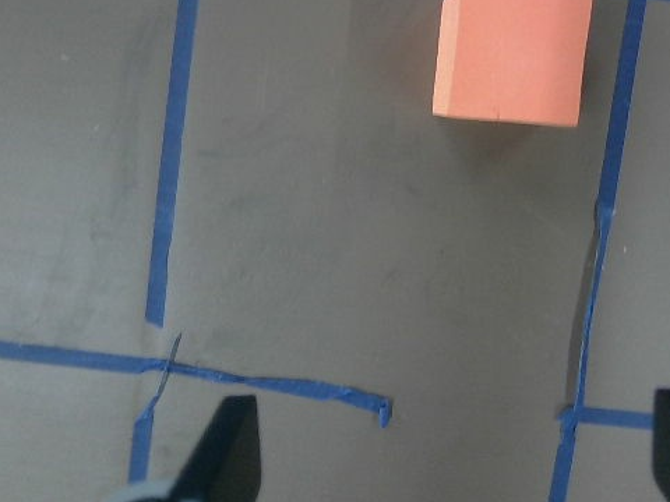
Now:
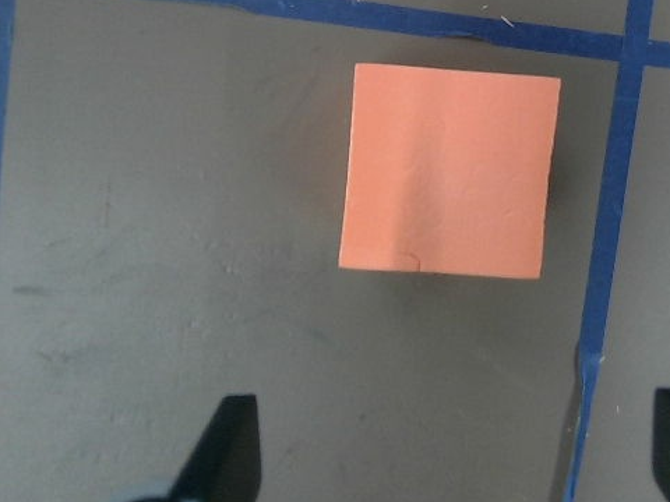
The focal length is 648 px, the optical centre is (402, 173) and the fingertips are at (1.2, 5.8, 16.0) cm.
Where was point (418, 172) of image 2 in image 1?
[498, 52]
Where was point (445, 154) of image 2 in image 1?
[517, 40]
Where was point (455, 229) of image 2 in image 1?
[522, 90]
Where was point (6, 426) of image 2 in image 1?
[187, 253]
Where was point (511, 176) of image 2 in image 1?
[560, 56]
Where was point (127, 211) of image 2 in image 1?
[279, 97]
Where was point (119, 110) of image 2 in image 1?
[275, 24]
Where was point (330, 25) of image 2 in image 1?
out of view
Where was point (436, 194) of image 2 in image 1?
[510, 67]
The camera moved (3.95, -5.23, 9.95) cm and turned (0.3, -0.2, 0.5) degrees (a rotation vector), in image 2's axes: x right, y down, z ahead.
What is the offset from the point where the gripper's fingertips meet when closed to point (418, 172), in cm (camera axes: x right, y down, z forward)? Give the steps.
Match in image 1: (498, 52)
Lens distortion: small
With the camera's turn undone = (498, 52) rotated by (-0.3, 0.2, -0.5) degrees = (499, 55)
Parallax in y = 55 - 172 = -117 px
Pixels from centre = 55 - 173 = -118 px
Depth = (focal length · move down - pixels from centre · move ahead) / parallax = (648 · (-5.23) - (-118) · 9.95) / (-117) = (-3389.04 - (-1174.1)) / (-117) = -2214.94 / (-117) = 18.9 cm
Right of the camera = (x - centre x) · depth / focal length = (418 - 402) · 18.9 / 648 = 0.5 cm
Down from the camera = (y - centre y) · depth / focal length = (172 - 173) · 18.9 / 648 = 0.0 cm
From the fingertips = (right, down, depth) - fingertips = (0.5, 0.0, 18.9) - (1.2, 5.8, 16.0) = (-0.7, -5.8, 2.9) cm
Would the fingertips close on that exact spot? no
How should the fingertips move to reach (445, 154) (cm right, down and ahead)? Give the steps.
Match in image 1: (517, 40)
Lens distortion: small
With the camera's turn undone = (517, 40) rotated by (-0.3, 0.2, -0.5) degrees = (518, 42)
Parallax in y = 42 - 154 = -112 px
Pixels from centre = 42 - 173 = -131 px
Depth = (focal length · move down - pixels from centre · move ahead) / parallax = (648 · (-5.23) - (-131) · 9.95) / (-112) = (-3389.04 - (-1303.45)) / (-112) = -2085.59 / (-112) = 18.6 cm
Right of the camera = (x - centre x) · depth / focal length = (445 - 402) · 18.6 / 648 = 1.2 cm
Down from the camera = (y - centre y) · depth / focal length = (154 - 173) · 18.6 / 648 = -0.5 cm
From the fingertips = (right, down, depth) - fingertips = (1.2, -0.5, 18.6) - (1.2, 5.8, 16.0) = (0.0, -6.3, 2.6) cm
Would the fingertips close on that exact spot? no
